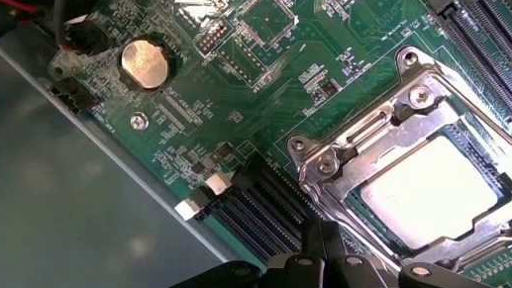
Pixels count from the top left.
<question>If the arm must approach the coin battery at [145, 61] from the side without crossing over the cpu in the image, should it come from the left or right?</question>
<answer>left</answer>
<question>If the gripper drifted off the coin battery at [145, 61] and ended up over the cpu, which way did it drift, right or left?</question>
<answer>right</answer>
